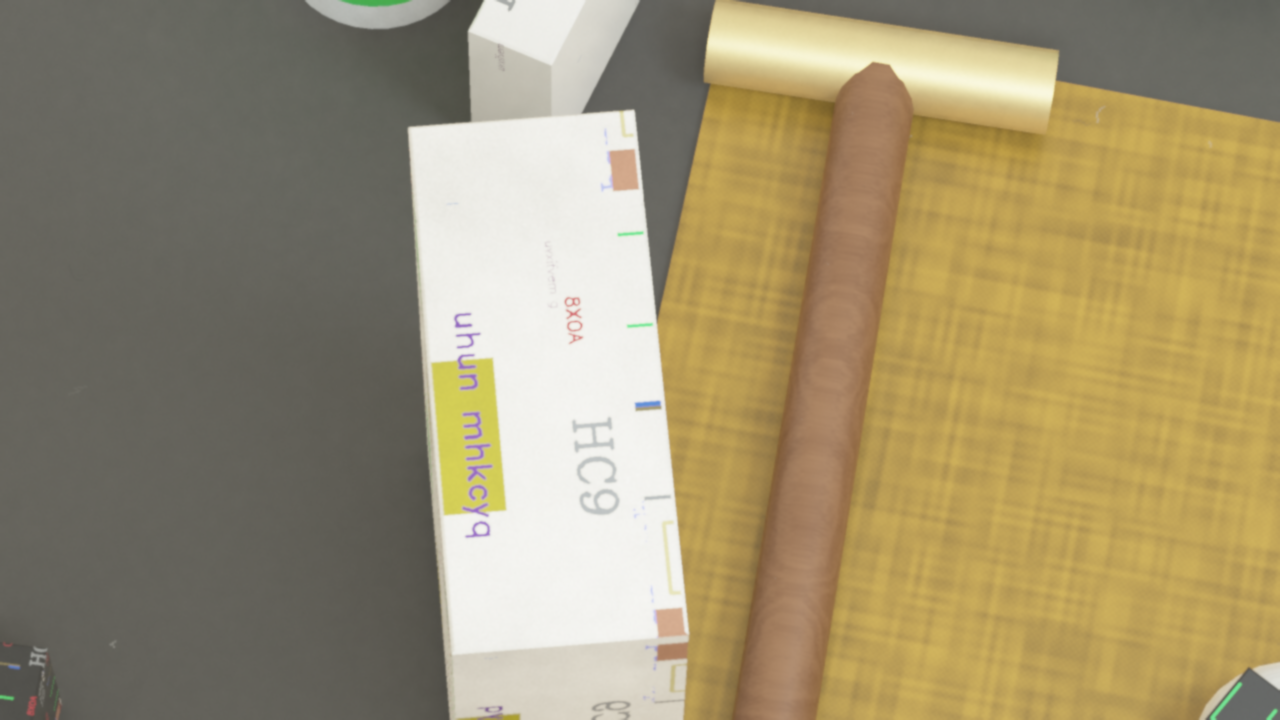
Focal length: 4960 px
As the crow flies, point [68, 13] to the box near [547, 422] is 0.4 m.
Between point [562, 691] and the hammer near [844, 287], the distance is 0.3 m.
When point [68, 13] and the box near [547, 422] are compared by camera distance, the farther is point [68, 13].
